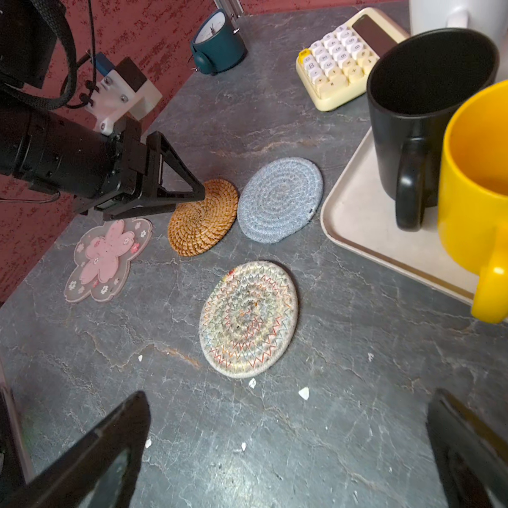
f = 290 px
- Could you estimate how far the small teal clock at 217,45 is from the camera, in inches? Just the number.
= 19
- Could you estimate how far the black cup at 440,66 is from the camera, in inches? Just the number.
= 9
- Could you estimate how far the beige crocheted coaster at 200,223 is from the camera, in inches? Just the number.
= 14
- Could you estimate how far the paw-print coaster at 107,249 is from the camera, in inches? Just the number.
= 17
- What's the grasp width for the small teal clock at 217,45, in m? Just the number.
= 0.09
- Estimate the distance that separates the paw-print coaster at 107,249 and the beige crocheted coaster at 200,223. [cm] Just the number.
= 17
